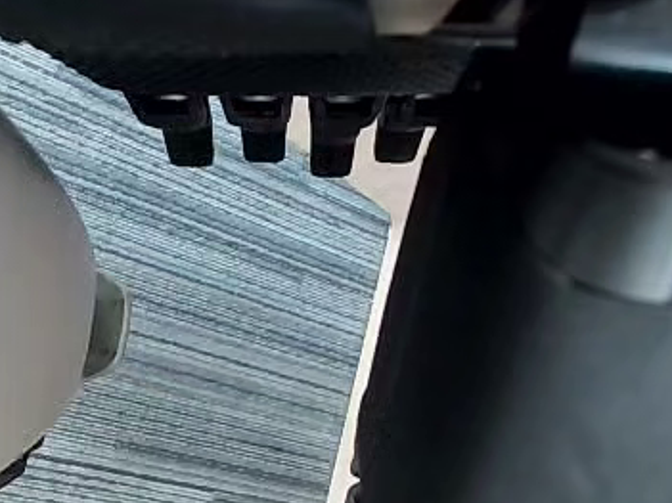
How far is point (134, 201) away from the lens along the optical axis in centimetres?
51.4

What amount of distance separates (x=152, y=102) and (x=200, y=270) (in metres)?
0.44

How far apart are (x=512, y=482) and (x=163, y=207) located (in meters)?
0.51

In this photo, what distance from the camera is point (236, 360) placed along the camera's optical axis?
53.9 cm

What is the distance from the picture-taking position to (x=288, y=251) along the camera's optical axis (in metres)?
0.58

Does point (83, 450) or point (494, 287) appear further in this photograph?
point (83, 450)

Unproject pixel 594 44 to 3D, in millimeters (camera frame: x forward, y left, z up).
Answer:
(49, -21, 17)

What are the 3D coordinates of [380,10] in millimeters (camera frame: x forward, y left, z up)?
(52, -4, 21)

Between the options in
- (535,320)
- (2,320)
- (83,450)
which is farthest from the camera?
(83,450)

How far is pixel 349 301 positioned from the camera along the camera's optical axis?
61.0 centimetres

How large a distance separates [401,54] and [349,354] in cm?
55.6

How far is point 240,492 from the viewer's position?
523mm

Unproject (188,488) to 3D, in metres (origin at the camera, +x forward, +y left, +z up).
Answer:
(0.501, 0.134, -0.214)

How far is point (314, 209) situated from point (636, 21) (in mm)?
559

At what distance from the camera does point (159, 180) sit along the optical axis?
52.7cm

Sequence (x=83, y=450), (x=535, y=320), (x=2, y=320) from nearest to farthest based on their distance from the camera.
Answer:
1. (x=535, y=320)
2. (x=2, y=320)
3. (x=83, y=450)

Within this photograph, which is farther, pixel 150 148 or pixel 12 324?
pixel 150 148

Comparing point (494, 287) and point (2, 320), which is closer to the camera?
point (494, 287)

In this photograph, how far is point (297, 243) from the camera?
58.9 cm

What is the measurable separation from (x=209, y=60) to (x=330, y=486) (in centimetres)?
56.7

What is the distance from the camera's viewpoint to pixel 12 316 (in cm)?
9.1

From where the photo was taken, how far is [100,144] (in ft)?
1.66

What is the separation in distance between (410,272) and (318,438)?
54.1 cm
